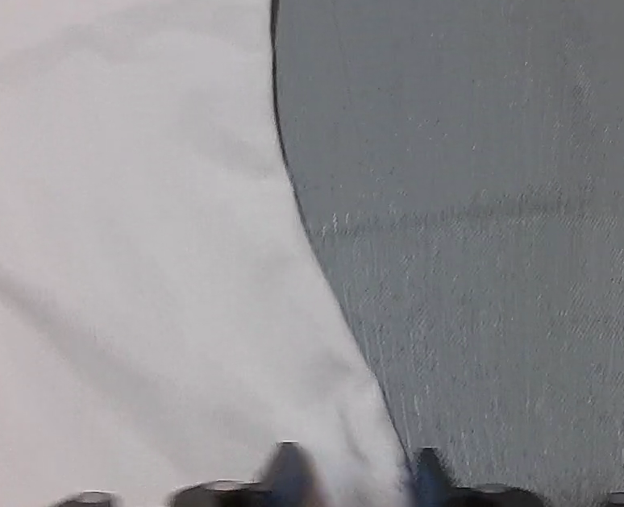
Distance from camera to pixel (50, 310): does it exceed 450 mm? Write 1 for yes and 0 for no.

0

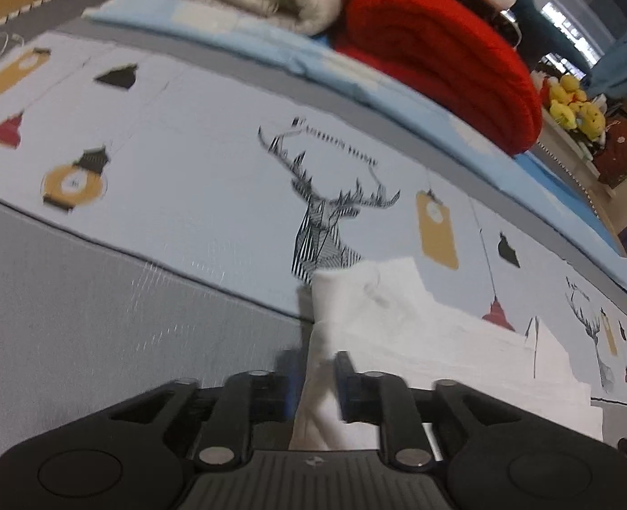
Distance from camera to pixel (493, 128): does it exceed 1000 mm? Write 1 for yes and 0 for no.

0

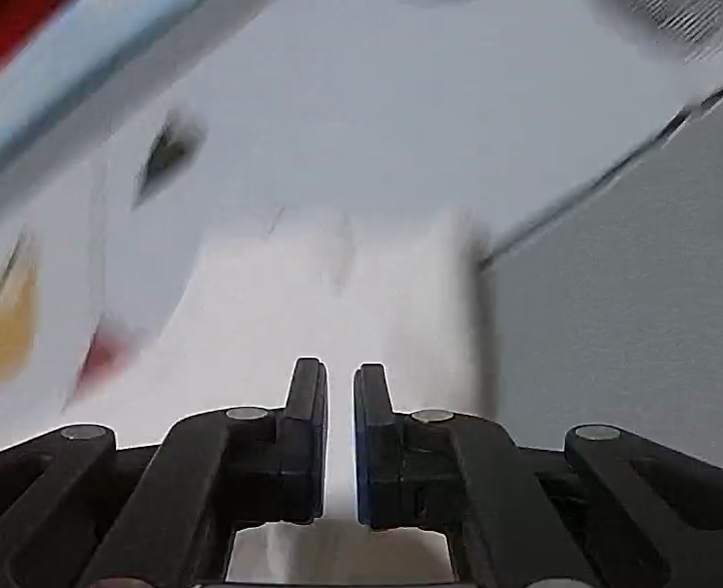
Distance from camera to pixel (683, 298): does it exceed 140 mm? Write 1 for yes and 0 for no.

1

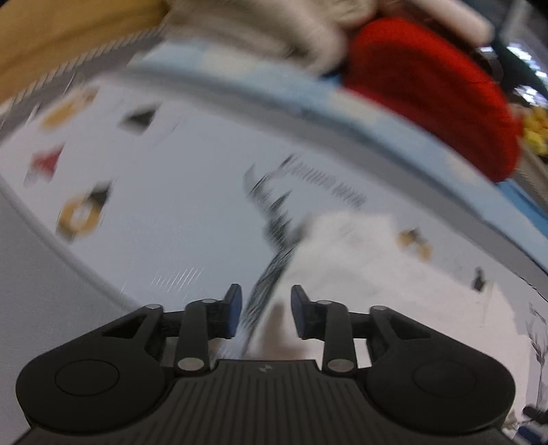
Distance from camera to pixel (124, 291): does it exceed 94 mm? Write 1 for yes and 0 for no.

1

